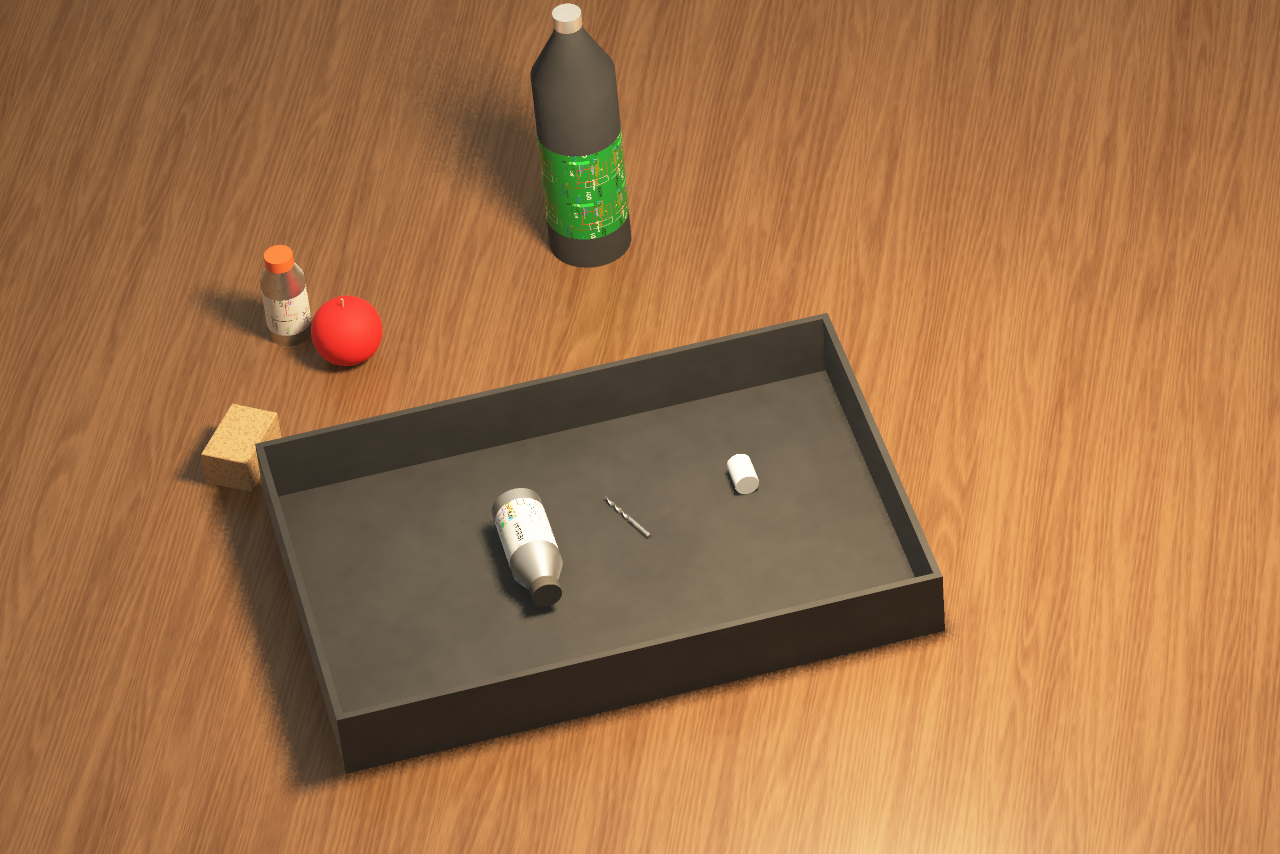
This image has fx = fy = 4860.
Identify whichever of pixel (490, 43) and pixel (706, 681) lies farther from the camera.
I'd go with pixel (490, 43).
Is the separation between the bottle at (580, 145) and the camera under 8 metres? Answer yes or no.
Yes.
How distant is pixel (706, 681) from the bottle at (580, 145)?
Approximately 0.65 metres.
How far is pixel (670, 625) from pixel (892, 487)?
About 0.26 metres apart.
depth of pixel (369, 220)
About 5.24 metres from the camera.
Any idea how far pixel (490, 43) is from pixel (331, 331)?
approx 0.55 metres
